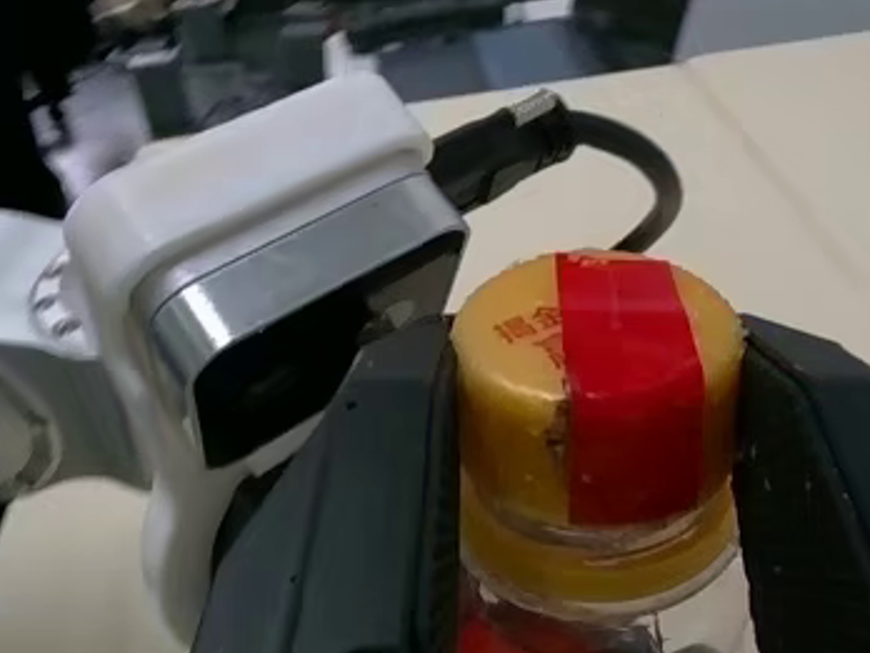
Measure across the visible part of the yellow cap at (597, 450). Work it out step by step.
True size ≈ 3.5 cm
Endpoints: (597, 253), (597, 609)
Size in the image = 609 - 253 = 356 px
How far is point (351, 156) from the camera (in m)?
0.129
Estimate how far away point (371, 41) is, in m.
0.993
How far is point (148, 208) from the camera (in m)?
0.123
